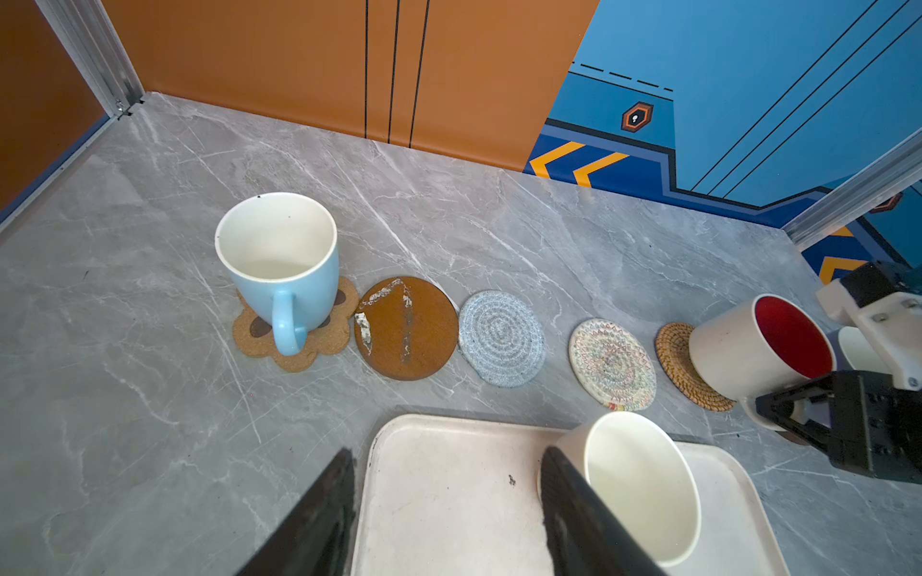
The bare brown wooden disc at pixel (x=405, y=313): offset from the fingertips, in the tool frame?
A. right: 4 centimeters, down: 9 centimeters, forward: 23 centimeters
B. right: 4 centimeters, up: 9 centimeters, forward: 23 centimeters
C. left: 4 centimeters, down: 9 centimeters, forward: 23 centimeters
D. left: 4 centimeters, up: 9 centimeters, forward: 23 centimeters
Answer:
C
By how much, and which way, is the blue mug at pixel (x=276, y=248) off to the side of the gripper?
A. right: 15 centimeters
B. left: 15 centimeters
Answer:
B
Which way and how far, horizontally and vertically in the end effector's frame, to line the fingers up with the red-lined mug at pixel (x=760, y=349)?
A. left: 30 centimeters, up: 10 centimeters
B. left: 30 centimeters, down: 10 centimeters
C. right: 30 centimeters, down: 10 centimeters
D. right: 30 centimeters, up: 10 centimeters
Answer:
C
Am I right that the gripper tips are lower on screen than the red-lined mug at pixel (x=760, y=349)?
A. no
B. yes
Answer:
B
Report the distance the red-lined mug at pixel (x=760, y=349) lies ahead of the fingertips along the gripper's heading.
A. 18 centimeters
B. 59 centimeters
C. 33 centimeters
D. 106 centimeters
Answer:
A
